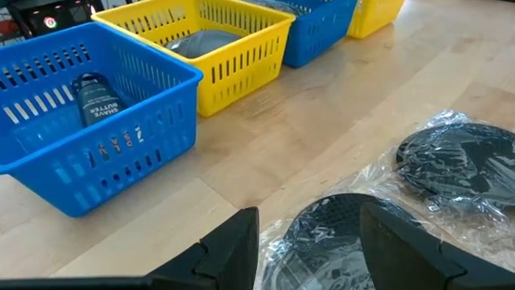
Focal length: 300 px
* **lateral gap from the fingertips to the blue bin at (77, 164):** left: 4.5in
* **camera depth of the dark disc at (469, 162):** 7.4in
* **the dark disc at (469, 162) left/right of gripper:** right
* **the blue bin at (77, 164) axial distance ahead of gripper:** 1.9in
